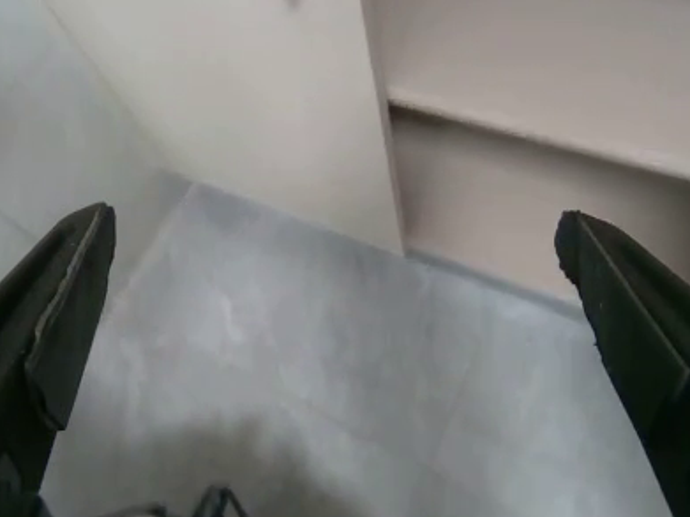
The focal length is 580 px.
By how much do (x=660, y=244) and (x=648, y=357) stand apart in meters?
0.70

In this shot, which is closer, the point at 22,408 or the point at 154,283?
the point at 22,408

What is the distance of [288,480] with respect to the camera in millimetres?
792

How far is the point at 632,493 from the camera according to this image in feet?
2.36

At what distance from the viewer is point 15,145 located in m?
0.68

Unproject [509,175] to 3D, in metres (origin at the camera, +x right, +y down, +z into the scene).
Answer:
(0.217, -0.111, 0.780)

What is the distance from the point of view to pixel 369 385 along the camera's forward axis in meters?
0.83

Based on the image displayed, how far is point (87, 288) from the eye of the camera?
102 mm

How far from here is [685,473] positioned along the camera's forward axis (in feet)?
0.29

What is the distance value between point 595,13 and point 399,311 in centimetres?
47.5

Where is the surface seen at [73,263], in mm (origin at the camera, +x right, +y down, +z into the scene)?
(-47, 1, 97)

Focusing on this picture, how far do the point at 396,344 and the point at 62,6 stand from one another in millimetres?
609

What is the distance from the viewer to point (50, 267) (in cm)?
9.5

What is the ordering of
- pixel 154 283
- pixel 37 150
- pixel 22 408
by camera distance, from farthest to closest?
pixel 154 283
pixel 37 150
pixel 22 408

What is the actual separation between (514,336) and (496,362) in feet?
0.15

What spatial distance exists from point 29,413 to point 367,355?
2.545 feet

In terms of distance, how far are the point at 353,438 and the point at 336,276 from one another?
0.24 metres

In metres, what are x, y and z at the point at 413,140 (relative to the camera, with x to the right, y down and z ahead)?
(0.098, -0.170, 0.831)

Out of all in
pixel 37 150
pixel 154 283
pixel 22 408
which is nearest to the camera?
pixel 22 408

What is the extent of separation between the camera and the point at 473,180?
78.7 cm

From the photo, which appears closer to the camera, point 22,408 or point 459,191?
point 22,408

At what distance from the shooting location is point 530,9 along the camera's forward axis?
20.87 inches

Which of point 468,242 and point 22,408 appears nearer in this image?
point 22,408
